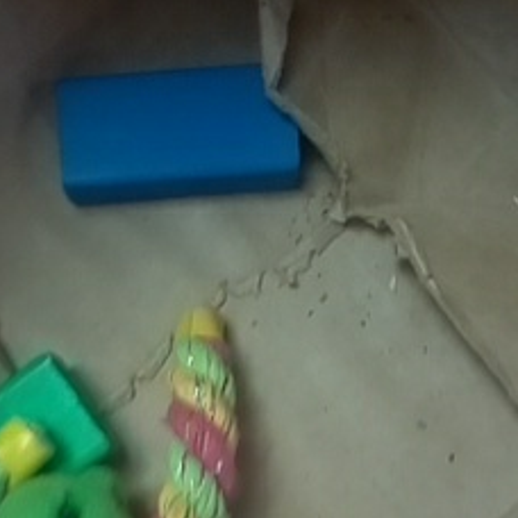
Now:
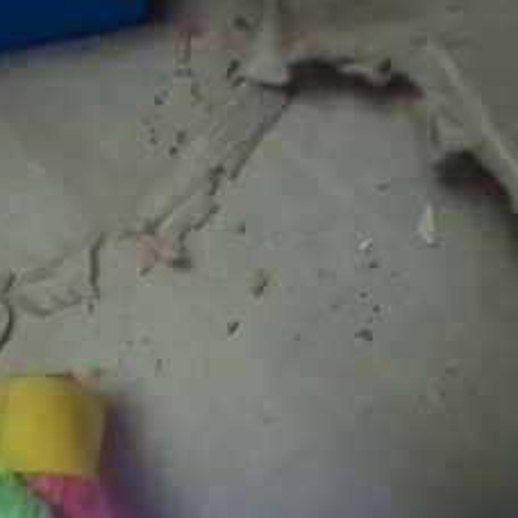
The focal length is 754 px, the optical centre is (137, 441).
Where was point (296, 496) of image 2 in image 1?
[326, 381]
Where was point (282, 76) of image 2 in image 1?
[343, 219]
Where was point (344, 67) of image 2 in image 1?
[367, 220]
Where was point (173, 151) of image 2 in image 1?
[297, 241]
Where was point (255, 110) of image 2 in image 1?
[331, 230]
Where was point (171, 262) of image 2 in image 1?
[290, 284]
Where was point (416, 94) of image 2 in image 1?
[392, 234]
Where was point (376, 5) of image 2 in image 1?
[383, 198]
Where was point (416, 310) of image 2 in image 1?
[383, 316]
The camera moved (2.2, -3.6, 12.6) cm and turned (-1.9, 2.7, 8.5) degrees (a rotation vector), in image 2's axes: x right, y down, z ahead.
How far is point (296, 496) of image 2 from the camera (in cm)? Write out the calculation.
Same point in image 1: (326, 381)
Lens distortion: small
With the camera's turn undone = (326, 381) rotated by (1.9, -2.7, -8.5) degrees = (277, 332)
Shift in y = 332 - 496 = -164 px
Pixels from centre = 332 - 441 = -109 px
Depth = (focal length × move down - pixels from centre × move ahead) / shift = (754 × (-3.6) - (-109) × 12.6) / (-164) = (-2714.4 - (-1373.4)) / (-164) = -1341 / (-164) = 8.2 cm
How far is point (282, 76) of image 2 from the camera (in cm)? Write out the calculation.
Same point in image 1: (343, 219)
Lens distortion: too large to triangulate
Depth by eye ≈ 7.7 cm
